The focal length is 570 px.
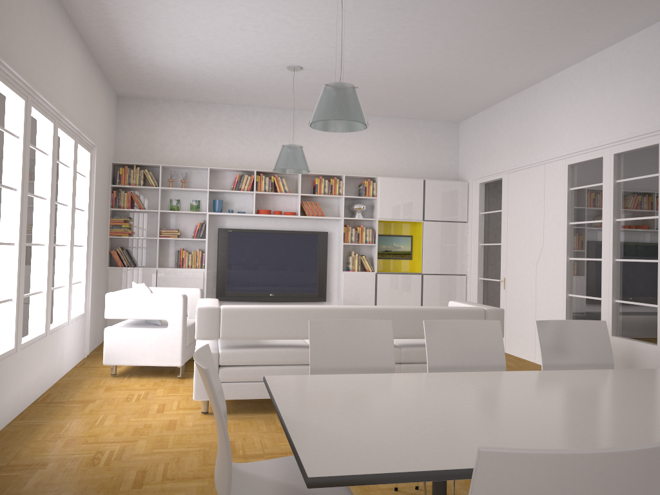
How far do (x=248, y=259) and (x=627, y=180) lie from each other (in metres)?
5.13

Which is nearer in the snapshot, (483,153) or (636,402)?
(636,402)

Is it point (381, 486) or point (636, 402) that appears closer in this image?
point (636, 402)

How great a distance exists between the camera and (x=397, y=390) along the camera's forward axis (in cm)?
242

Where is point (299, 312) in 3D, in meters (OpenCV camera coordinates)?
(-0.25, 0.62, 4.60)

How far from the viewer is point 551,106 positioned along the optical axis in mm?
6900

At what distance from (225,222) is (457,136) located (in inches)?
159

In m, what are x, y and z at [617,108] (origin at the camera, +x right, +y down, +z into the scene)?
(2.90, -1.28, 5.77)

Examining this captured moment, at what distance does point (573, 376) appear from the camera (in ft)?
9.21

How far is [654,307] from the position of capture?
5.26m

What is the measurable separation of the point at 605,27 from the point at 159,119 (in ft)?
19.6

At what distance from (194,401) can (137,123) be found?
195 inches

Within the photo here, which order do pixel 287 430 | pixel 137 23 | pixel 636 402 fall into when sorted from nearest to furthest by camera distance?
1. pixel 287 430
2. pixel 636 402
3. pixel 137 23

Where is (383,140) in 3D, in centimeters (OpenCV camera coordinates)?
(86, -153, 918)

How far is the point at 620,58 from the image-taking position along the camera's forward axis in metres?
5.75

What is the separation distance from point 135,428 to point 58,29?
3548 mm

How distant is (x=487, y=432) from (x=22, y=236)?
3799 mm

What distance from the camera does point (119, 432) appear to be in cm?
399

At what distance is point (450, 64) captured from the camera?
6596 millimetres

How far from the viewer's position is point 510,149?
782cm

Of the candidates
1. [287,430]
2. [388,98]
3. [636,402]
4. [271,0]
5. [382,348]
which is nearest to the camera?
[287,430]

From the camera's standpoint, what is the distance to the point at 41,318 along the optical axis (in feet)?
16.4

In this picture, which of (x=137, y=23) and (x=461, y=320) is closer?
(x=461, y=320)
